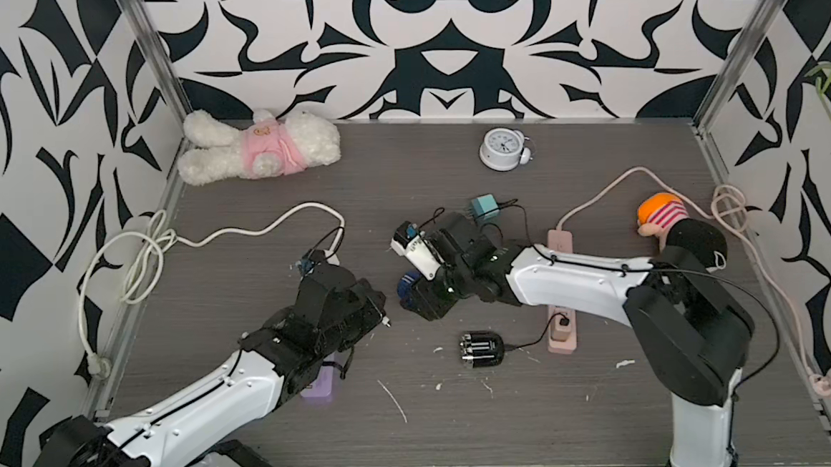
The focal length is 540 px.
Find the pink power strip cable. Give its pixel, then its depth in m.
(729, 204), 1.133 m
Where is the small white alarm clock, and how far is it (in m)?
(501, 148), 1.126 m
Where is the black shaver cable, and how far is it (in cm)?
(564, 320), 84.3 cm
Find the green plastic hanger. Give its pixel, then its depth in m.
(820, 86), 0.888 m
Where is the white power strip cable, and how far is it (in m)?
(96, 365), 0.891 m
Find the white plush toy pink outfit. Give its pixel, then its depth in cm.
(215, 151), 103.3 cm
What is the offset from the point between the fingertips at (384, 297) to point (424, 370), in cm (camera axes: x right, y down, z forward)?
6.4, 11.7, 0.5
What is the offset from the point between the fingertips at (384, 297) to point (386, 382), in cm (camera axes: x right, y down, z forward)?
0.4, 13.4, -0.5
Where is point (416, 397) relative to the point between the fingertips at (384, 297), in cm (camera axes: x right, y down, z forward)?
5.2, 15.3, -1.5
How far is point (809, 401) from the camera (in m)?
0.873
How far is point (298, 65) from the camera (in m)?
1.145
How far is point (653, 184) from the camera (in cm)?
108.5
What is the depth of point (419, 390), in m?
0.858
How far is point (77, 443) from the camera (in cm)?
43.1
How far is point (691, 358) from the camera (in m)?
0.498
